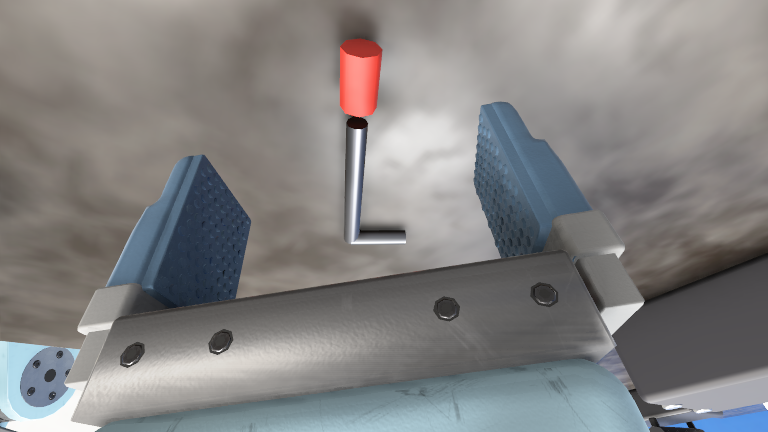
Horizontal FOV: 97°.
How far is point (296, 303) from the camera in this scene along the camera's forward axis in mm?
68

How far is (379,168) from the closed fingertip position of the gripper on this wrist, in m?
0.059

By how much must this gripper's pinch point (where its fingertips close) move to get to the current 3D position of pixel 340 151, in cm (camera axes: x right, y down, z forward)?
(-1.0, -1.6, 4.6)

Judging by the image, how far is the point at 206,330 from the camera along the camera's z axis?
0.067 meters

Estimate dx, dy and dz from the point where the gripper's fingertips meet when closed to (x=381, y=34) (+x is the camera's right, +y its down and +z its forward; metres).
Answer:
(0.011, -0.054, 0.004)

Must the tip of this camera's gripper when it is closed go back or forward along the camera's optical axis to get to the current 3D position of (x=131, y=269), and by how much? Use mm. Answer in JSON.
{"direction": "back", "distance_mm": 42}

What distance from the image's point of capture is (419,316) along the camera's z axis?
6.2cm

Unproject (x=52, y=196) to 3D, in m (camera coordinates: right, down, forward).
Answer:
(-0.177, -0.010, 0.182)

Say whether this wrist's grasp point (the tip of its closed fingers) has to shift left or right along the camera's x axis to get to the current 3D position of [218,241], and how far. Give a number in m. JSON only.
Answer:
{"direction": "left", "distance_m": 0.044}

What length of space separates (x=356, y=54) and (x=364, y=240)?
123 mm

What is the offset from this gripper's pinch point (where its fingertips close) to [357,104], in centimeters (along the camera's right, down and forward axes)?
(0.2, -2.8, 0.9)

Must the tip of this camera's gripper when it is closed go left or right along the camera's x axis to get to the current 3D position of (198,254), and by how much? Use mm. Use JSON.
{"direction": "left", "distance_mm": 45}

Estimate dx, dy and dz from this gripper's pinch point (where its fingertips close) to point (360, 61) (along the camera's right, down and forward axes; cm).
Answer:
(0.4, -3.9, -0.5)

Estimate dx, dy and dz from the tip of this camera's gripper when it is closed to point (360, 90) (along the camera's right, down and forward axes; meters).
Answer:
(0.003, -0.032, 0.004)

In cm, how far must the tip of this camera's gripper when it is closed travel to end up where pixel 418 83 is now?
5.4

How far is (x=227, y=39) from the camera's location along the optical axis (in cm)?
13.0

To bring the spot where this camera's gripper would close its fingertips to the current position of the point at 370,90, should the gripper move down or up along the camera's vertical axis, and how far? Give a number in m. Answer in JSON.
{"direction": "up", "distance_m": 0.032}

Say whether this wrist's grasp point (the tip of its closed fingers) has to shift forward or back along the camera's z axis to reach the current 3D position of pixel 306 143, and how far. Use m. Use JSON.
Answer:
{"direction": "forward", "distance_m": 0.041}

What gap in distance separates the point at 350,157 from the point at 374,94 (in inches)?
1.48
